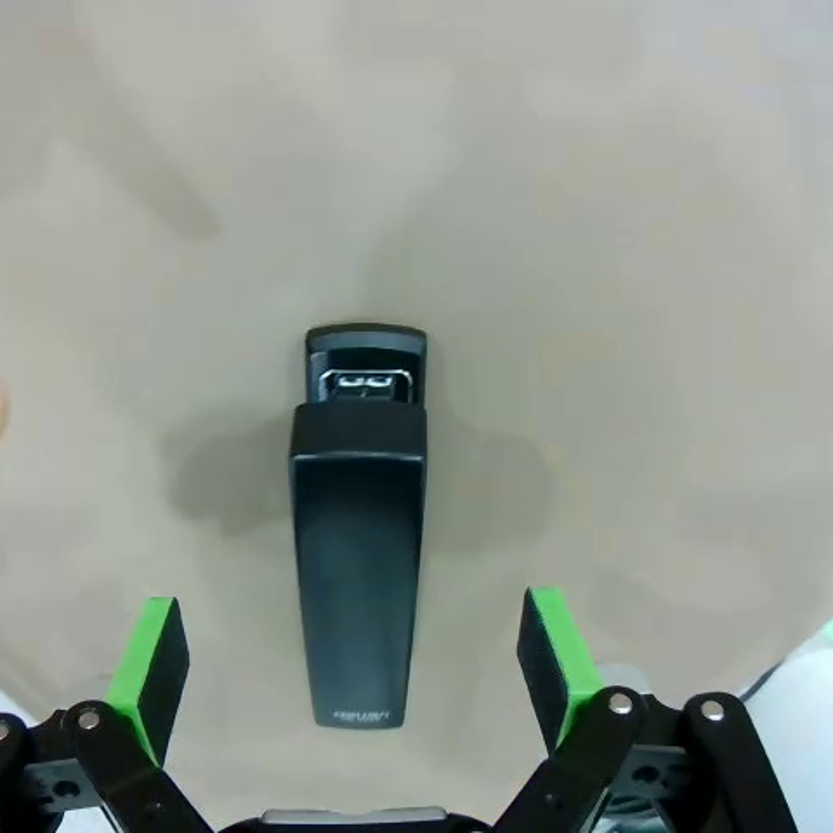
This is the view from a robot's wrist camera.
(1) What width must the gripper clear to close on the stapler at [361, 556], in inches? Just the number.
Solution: 1.1
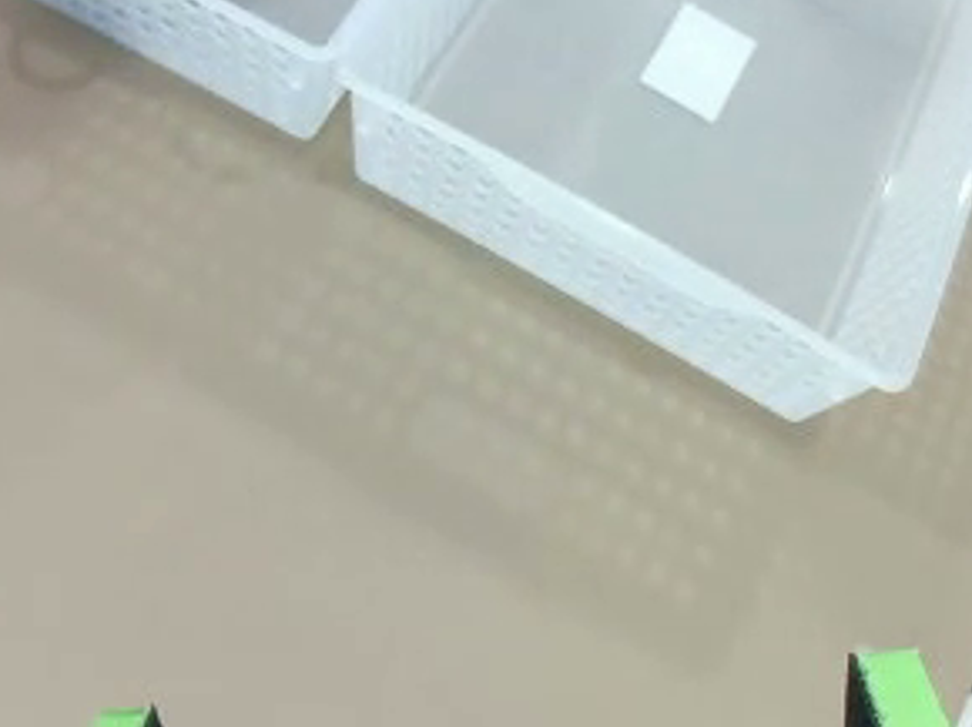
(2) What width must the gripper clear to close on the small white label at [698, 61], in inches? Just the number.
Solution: 1.4
